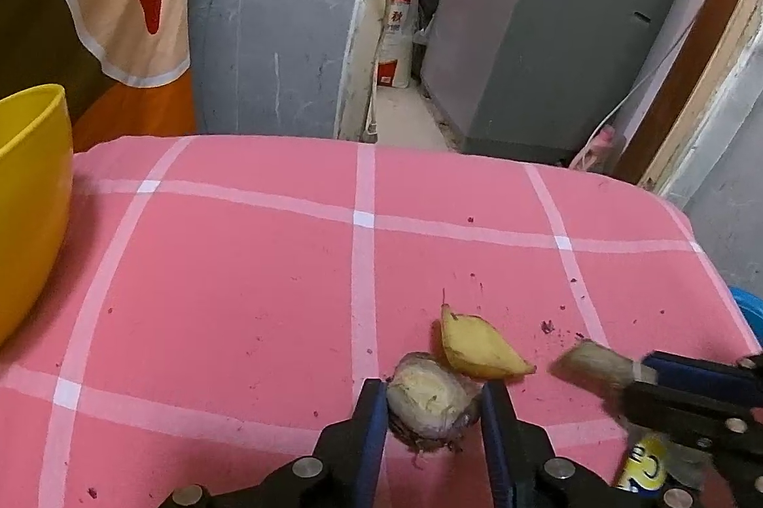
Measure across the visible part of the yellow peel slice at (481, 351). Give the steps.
Real span ≈ 2.1 cm
Opposite edges: (471, 379), (492, 325)
Span in pixels = √((492 - 471)² + (379 - 325)²) = 58 px
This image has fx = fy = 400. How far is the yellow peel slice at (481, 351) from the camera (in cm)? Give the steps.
Depth = focal length · real span / span in pixels = 400 · 2.1 / 58 = 14.5 cm
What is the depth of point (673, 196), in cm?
85.2
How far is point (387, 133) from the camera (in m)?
1.159
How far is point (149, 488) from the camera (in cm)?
8.5
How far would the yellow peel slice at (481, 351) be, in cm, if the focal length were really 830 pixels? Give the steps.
Depth = focal length · real span / span in pixels = 830 · 2.1 / 58 = 30.1 cm
